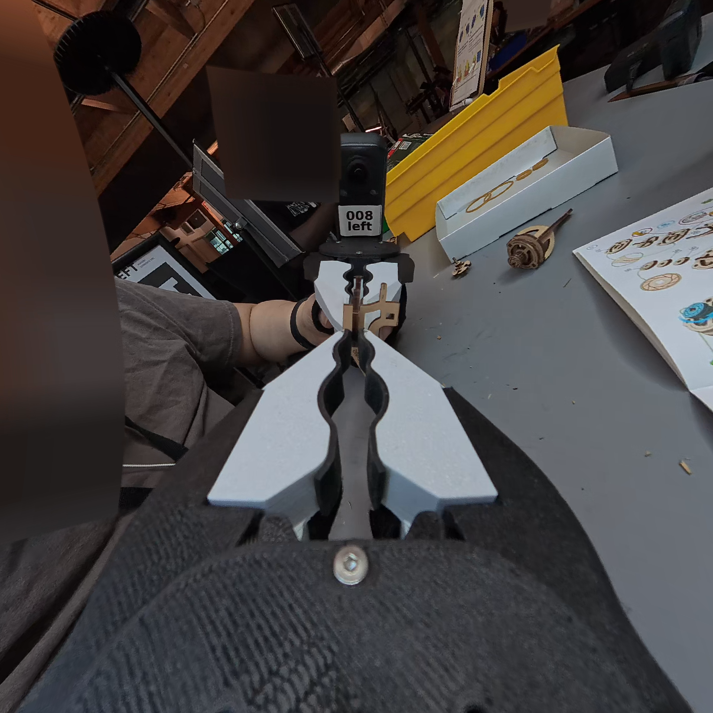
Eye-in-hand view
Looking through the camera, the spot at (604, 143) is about 10.6 inches away.
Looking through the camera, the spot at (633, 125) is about 13.0 inches away.
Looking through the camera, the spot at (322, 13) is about 146.9 inches away.
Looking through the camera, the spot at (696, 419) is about 4.7 inches away.
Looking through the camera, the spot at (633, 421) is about 5.2 inches away.
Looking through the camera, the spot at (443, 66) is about 181.5 inches away.
